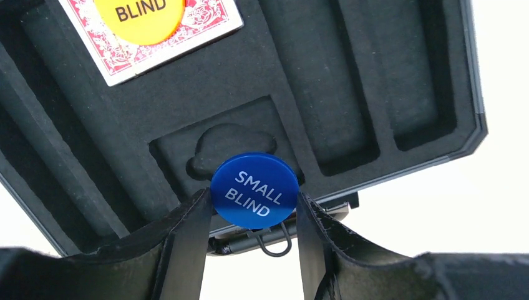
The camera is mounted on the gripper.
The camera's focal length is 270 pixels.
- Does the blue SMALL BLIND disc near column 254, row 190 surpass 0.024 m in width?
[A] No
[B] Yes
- [B] Yes
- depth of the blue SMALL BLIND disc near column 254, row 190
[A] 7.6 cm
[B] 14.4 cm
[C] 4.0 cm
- [B] 14.4 cm
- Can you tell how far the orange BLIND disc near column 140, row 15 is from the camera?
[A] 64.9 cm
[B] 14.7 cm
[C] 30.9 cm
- [B] 14.7 cm
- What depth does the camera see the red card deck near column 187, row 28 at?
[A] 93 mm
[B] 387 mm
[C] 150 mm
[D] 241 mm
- [C] 150 mm
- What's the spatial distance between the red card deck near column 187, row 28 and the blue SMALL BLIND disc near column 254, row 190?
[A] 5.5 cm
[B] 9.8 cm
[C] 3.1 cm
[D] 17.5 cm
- [B] 9.8 cm
